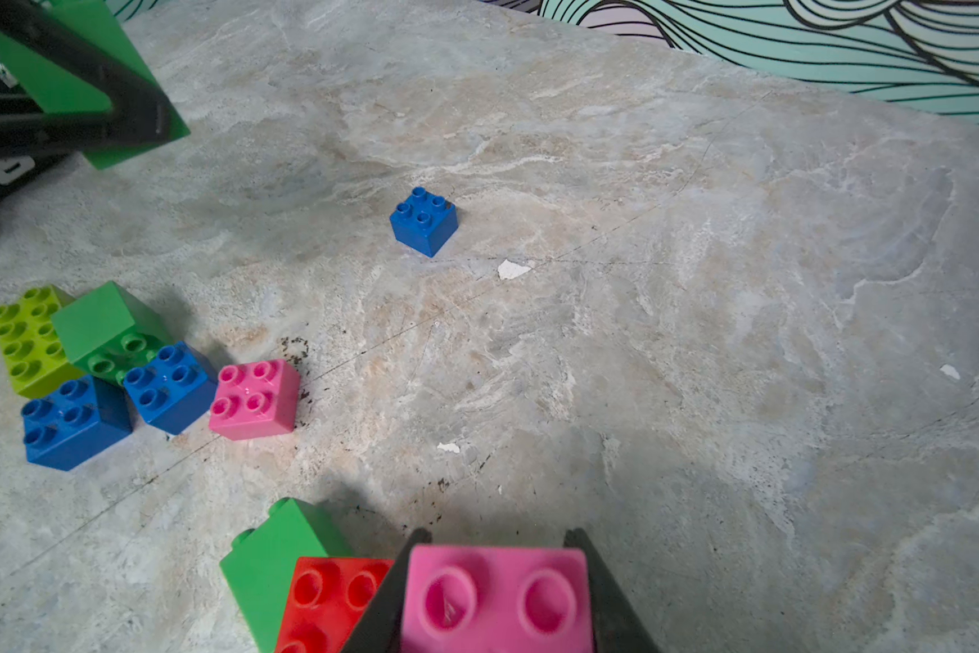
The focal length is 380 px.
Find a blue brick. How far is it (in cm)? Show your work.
Pixel: (424, 219)
Endpoints: (407, 245), (441, 196)
Span in the image = sqrt((441 - 407)**2 + (245 - 196)**2) = 60 px
Physical span ~ 3.7 cm
Distance from the camera = focal length * physical span / span in the image = 380 * 3.7 / 60 = 23.4 cm
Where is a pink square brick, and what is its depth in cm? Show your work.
Pixel: (496, 606)
Endpoints: (404, 609), (590, 609)
Span in the image = 590 - 404 = 186 px
Physical span ~ 3.2 cm
Distance from the camera = focal length * physical span / span in the image = 380 * 3.2 / 186 = 6.5 cm
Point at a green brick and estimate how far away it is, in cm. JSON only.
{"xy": [297, 532], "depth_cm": 14.5}
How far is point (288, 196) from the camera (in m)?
0.285
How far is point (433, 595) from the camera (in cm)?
6.6
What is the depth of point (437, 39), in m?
0.408
